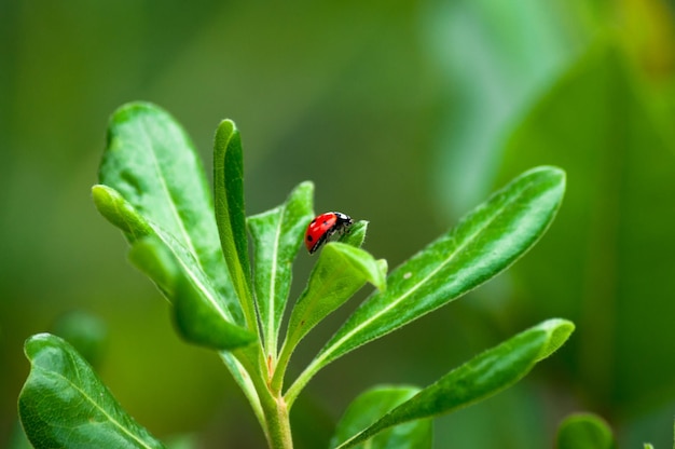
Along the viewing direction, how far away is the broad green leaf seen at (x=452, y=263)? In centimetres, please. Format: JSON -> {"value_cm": 18.3}
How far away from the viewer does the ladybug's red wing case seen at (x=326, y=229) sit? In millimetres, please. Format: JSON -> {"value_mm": 192}
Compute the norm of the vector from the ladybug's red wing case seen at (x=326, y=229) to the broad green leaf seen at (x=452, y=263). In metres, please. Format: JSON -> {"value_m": 0.019}
